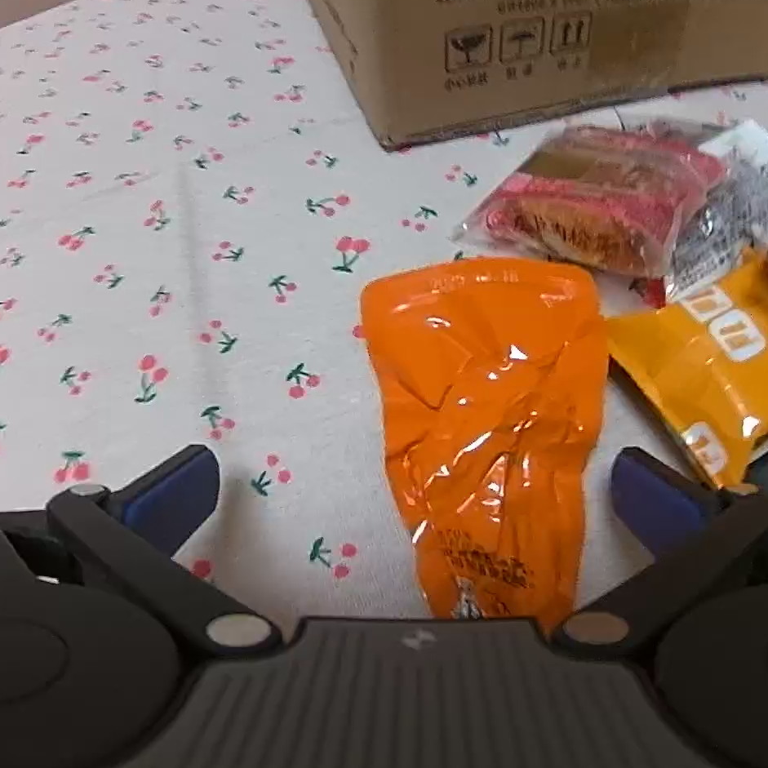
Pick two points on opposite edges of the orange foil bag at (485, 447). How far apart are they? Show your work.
Actual span ≈ 5.9 cm
Edges: (386, 464), (599, 429)
Span in pixels = √((599 - 386)² + (464 - 429)²) = 216 px
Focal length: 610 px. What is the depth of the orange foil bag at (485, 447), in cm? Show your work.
Depth = focal length · actual span / span in pixels = 610 · 5.9 / 216 = 16.7 cm
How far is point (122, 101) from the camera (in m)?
0.30
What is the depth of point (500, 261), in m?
0.19
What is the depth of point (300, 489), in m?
0.17
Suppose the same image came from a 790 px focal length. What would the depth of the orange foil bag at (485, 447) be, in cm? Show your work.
Depth = focal length · actual span / span in pixels = 790 · 5.9 / 216 = 21.6 cm
